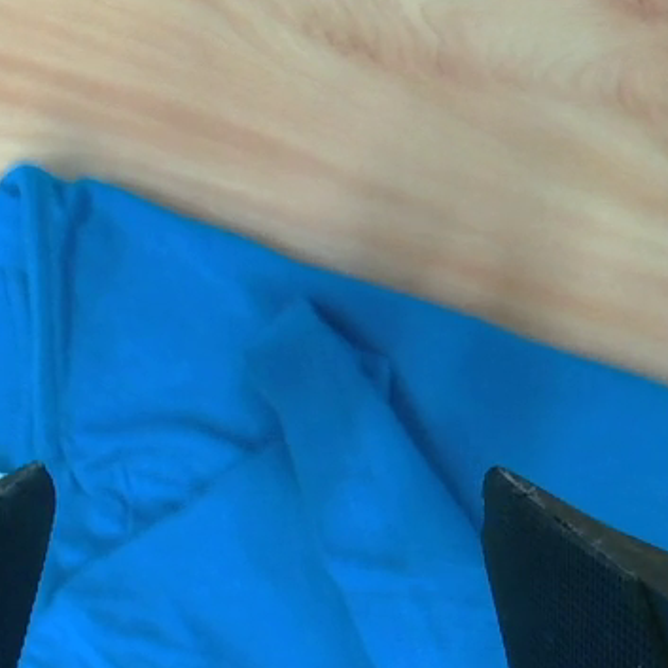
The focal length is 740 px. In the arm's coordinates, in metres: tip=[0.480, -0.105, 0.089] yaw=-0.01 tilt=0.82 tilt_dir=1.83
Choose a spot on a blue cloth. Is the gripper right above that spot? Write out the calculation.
Blue cloth: pixel (263, 653)
Going straight down, the gripper lands at: (331, 442)
Gap right in the image ≈ -0.021 m
Gap up in the image ≈ -0.068 m
Image right, in the arm's axes = (cos(yaw), sin(yaw)) = (cos(-0.01), sin(-0.01)) = (1.000, -0.010)
Image up, in the arm's axes = (-sin(yaw), cos(yaw)) = (0.010, 1.000)
Move = gap right × image right + gap up × image up = -0.021 × (1.000, -0.010) + (-0.068) × (0.010, 1.000) = (-0.022, -0.068) m
Target = tip + move = (0.480, -0.105) + (-0.022, -0.068) = (0.458, -0.173) m
Length of the move = √((-0.022)² + (-0.068)²) = 0.071 m
Lined up (within 0.02 m)? 0.071 ≥ 0.02, so no
